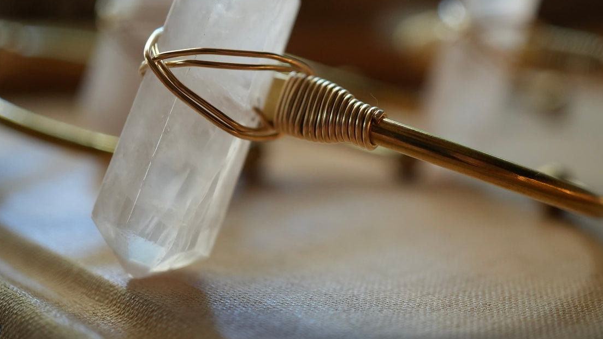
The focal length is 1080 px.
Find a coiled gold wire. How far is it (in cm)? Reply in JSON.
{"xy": [324, 112], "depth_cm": 10.0}
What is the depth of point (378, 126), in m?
0.098
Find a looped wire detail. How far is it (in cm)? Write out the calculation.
Position in the image: (199, 102)
Opposite edges: (145, 58), (309, 73)
Span in pixels = √((309 - 145)² + (73 - 58)²) = 165 px
Real span ≈ 1.5 cm
Distance from the camera = focal length · real span / span in pixels = 1080 · 1.5 / 165 = 9.8 cm
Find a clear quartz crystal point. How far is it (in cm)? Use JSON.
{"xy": [175, 135], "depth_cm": 10.0}
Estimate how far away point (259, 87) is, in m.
0.104
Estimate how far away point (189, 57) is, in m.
0.100
